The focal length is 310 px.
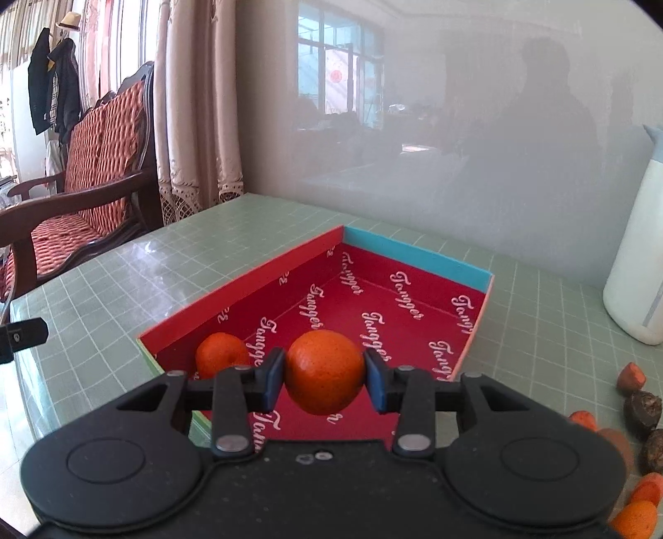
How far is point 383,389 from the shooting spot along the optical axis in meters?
0.091

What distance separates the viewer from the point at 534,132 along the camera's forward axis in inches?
12.55

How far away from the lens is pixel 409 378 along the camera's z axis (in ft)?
0.286

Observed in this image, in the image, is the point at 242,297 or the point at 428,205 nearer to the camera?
the point at 242,297

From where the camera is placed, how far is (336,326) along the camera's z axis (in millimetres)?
267

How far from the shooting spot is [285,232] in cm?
44.5

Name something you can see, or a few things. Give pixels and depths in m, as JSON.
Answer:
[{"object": "orange", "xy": [323, 371], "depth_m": 0.110}, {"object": "red box", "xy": [265, 276], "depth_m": 0.252}]

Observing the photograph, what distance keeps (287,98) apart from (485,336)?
21.54 inches

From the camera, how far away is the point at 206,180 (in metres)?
0.634

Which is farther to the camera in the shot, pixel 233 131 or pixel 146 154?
pixel 146 154

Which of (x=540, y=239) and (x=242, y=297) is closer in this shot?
(x=242, y=297)

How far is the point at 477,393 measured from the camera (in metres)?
0.073

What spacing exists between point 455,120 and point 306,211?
291mm

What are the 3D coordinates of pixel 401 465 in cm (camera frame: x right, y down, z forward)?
(1.5, 3.5, 5.0)

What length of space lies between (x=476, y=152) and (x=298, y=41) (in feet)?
1.290

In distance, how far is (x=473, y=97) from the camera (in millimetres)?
351

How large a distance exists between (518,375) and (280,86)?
623 millimetres

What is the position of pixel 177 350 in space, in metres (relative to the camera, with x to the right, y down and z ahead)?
(-0.102, 0.047, 0.192)
